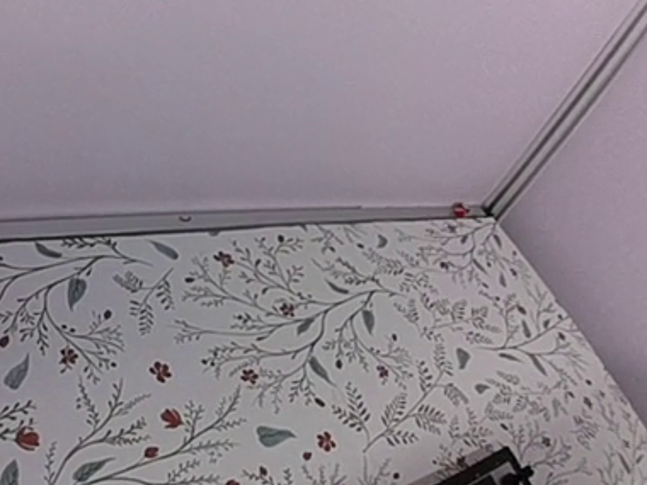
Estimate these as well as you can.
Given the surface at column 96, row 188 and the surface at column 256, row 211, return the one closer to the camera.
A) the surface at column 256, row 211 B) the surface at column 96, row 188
B
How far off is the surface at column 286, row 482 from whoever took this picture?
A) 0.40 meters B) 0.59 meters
A
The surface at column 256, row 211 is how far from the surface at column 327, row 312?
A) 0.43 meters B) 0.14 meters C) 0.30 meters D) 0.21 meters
B
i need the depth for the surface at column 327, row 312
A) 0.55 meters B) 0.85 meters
A
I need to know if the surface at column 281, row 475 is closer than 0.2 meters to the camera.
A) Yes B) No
B
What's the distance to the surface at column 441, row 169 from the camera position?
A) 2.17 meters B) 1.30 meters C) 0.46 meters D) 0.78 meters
D
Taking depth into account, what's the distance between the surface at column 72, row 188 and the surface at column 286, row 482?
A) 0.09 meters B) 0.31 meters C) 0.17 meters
B
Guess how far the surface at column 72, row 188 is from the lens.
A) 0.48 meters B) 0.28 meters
A
